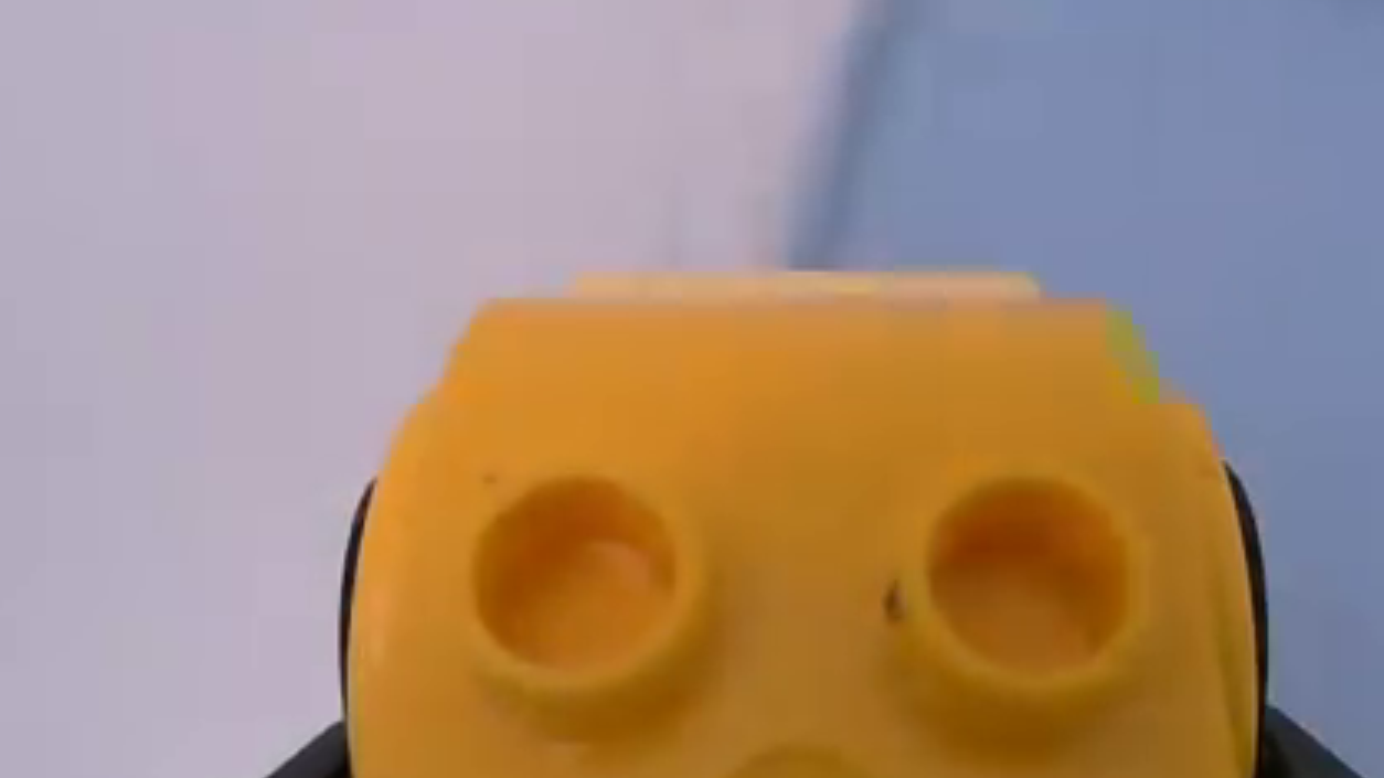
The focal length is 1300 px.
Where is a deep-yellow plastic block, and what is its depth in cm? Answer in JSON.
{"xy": [806, 686], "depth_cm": 6.5}
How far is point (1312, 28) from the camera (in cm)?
21.0
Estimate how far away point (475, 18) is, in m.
0.212
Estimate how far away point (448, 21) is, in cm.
21.2
